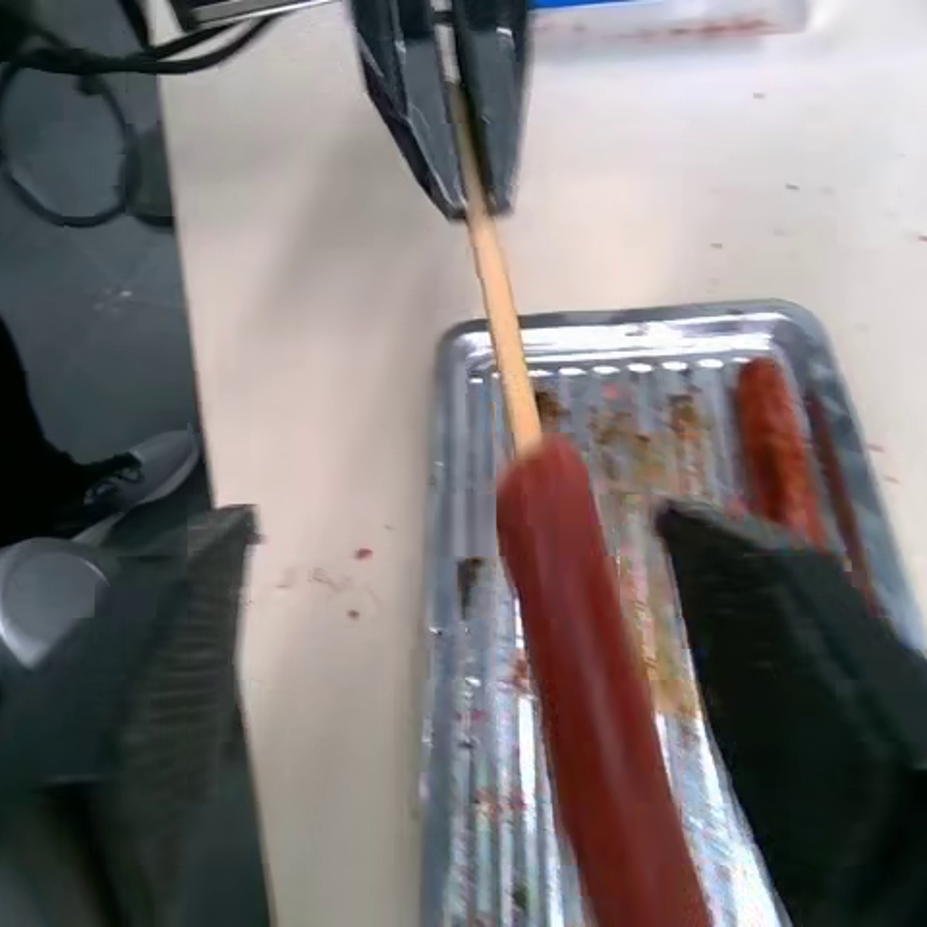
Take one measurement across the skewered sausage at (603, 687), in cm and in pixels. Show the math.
Actual span ≈ 1.4 cm
Opposite edges: (541, 705), (640, 677)
Span in pixels = √((640 − 541)² + (705 − 677)²) = 103 px
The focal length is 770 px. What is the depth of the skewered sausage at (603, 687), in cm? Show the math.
Distance from the camera = focal length × actual span ÷ span in pixels = 770 × 1.4 ÷ 103 = 10.5 cm
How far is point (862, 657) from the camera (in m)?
0.064
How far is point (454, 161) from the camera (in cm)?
15.1
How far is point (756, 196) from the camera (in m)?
0.316
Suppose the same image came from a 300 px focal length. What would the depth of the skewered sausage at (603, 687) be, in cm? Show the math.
Distance from the camera = focal length × actual span ÷ span in pixels = 300 × 1.4 ÷ 103 = 4.1 cm
